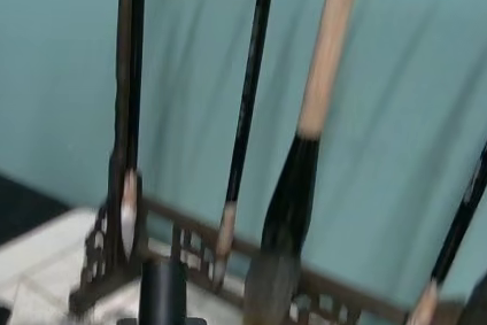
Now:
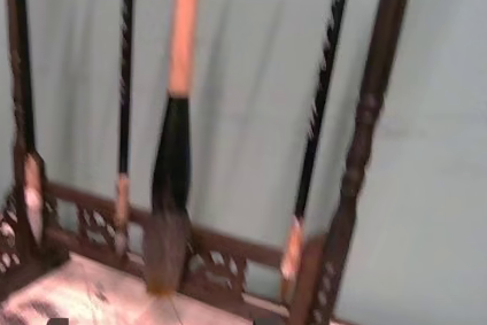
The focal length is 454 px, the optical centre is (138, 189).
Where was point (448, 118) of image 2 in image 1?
out of view
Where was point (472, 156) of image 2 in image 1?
out of view
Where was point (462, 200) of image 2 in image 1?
out of view
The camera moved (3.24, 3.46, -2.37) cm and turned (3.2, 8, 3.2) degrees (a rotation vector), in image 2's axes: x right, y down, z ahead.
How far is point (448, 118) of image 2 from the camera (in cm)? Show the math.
Same point in image 1: out of view, so can't triangulate
Estimated depth ≈ 31.7 cm
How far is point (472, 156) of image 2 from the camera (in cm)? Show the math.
Same point in image 1: out of view, so can't triangulate
Estimated depth ≈ 31.5 cm
